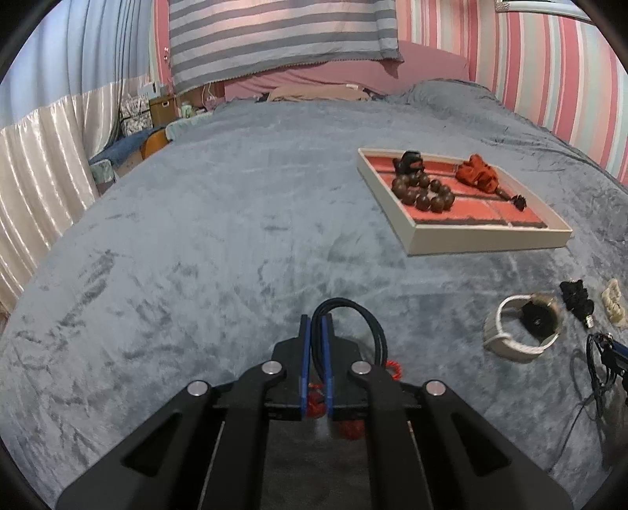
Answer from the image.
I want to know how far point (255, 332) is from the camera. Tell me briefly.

Around 16.9 centimetres.

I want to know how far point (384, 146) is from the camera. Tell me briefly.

Around 50.6 centimetres.

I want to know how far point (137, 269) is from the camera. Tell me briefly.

Around 21.6 centimetres.

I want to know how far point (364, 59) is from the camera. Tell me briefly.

Around 131.5 centimetres.

